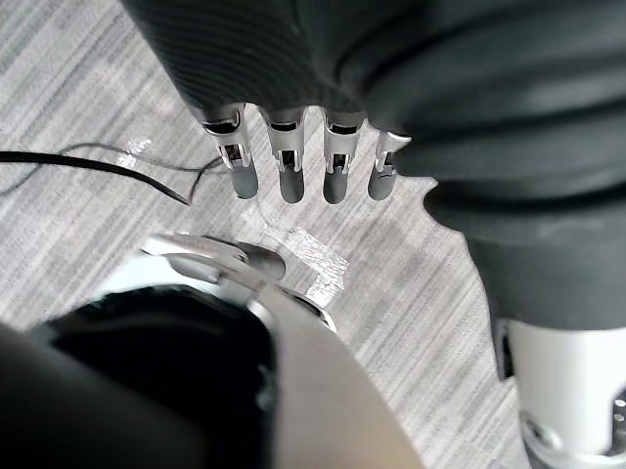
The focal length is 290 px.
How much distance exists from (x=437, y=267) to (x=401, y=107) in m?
0.647

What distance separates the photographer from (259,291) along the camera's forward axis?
0.117 metres

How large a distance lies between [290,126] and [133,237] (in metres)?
0.537

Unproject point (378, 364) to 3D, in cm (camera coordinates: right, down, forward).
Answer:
(12.1, 26.3, 64.5)

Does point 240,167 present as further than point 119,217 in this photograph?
No

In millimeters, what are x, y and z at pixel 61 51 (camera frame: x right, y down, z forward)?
(-455, -335, 506)

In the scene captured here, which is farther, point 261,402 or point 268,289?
point 268,289

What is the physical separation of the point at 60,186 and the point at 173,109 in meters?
0.243

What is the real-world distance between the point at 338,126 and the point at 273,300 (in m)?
0.081

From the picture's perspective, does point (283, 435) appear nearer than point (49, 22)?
Yes

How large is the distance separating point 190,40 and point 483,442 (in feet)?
3.126

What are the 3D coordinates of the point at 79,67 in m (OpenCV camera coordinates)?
(-0.425, -0.308, 0.513)

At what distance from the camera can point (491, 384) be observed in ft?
2.345

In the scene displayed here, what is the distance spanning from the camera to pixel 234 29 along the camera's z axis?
0.186ft

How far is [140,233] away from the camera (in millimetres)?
552

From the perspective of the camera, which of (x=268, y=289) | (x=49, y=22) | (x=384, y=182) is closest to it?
(x=268, y=289)

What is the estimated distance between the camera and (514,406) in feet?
2.429

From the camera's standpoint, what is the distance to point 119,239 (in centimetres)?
54.9

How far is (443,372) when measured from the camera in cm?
68.1

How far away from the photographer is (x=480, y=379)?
70.5cm

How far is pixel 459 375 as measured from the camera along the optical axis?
0.691 meters

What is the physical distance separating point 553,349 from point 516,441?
3.175 feet

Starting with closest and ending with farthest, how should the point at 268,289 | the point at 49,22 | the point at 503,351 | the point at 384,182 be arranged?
the point at 503,351 < the point at 268,289 < the point at 384,182 < the point at 49,22
